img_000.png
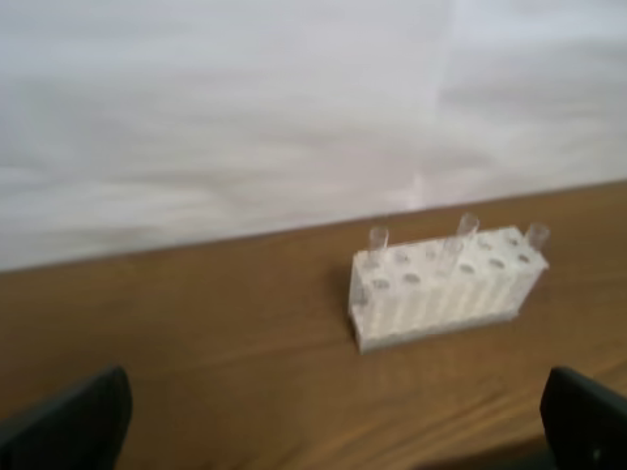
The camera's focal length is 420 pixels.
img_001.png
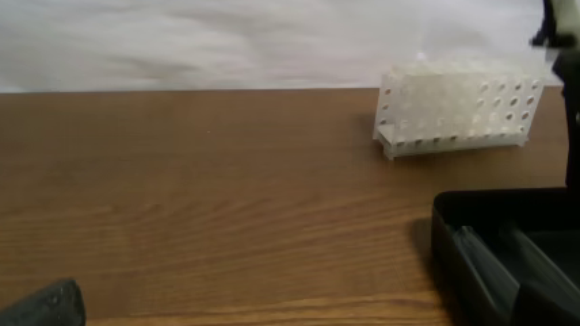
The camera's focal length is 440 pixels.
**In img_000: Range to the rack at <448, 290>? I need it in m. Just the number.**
0.383

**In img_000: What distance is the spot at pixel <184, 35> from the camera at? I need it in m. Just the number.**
0.365

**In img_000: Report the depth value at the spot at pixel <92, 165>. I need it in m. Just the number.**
0.433

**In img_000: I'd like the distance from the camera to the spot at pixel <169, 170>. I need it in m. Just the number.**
0.456

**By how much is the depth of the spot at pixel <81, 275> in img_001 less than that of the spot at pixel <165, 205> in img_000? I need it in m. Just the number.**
0.159

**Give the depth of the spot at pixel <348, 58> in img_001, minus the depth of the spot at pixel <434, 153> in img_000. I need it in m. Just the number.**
0.111

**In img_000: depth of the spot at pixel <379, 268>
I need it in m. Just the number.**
0.388

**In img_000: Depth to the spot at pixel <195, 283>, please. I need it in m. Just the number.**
0.489

